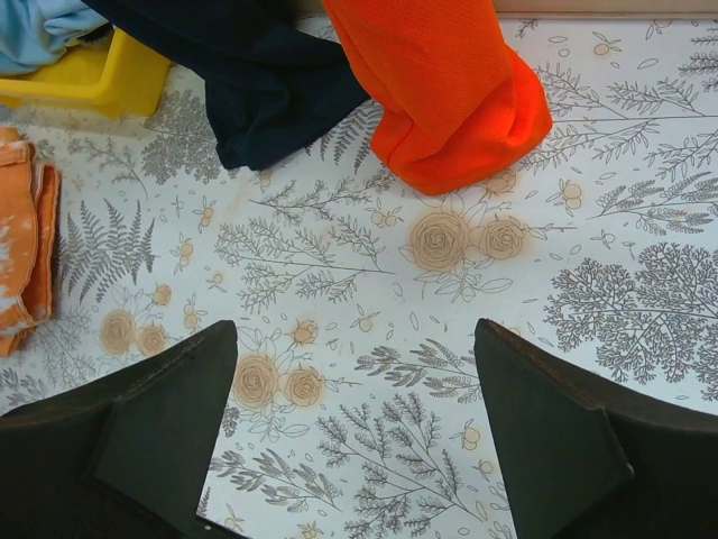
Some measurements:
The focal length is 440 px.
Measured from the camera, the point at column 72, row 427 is 66 mm away.
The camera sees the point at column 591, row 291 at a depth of 265 mm.
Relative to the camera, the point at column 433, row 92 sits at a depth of 212 mm.
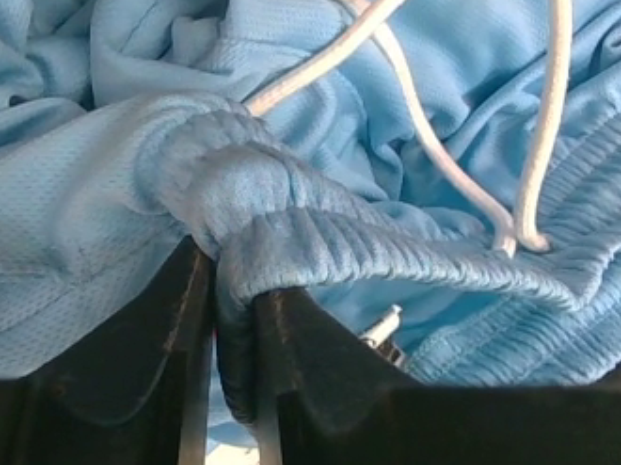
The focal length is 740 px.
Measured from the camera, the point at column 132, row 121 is 170 mm away.
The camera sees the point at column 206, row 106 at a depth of 173 mm.
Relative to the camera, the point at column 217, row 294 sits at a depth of 125 mm.
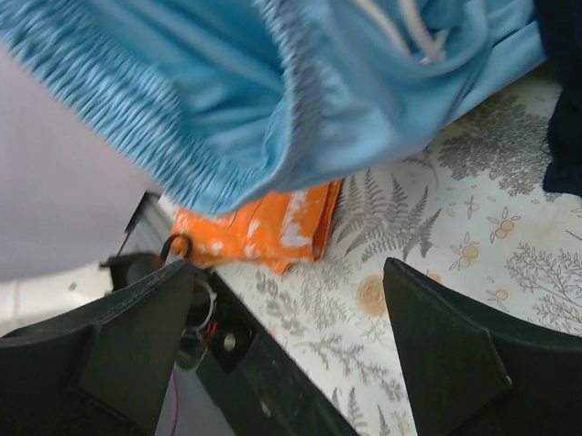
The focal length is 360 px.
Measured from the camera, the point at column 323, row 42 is 163 mm away.
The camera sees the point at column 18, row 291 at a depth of 355 mm.
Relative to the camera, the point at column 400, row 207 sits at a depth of 369 mm.
